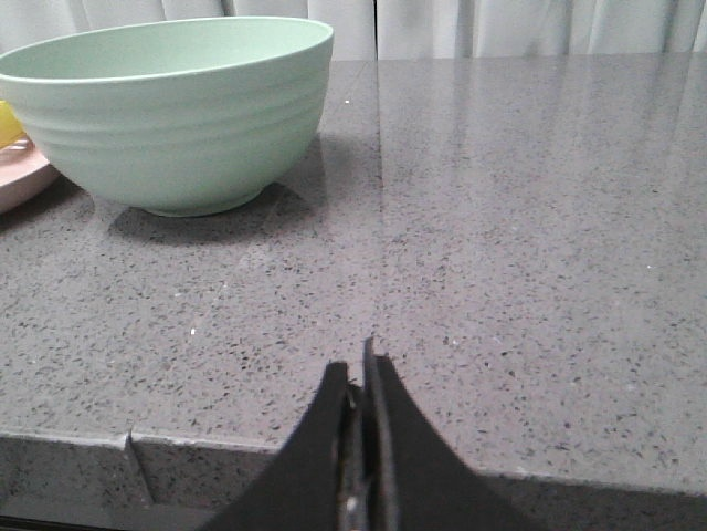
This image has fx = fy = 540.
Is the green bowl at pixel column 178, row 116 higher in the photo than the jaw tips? Yes.
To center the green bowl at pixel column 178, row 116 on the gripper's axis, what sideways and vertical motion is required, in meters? It's 0.087 m to the left and 0.040 m up.
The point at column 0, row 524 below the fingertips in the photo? Yes.
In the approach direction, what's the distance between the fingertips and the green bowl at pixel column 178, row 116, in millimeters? 172 mm more.
